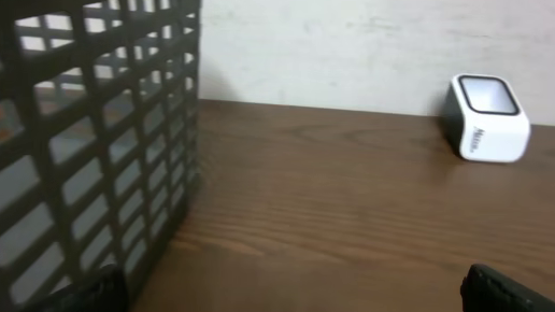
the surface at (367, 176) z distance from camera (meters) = 0.440
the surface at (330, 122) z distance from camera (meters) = 0.575
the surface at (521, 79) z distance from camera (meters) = 0.553
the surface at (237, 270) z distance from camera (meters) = 0.311
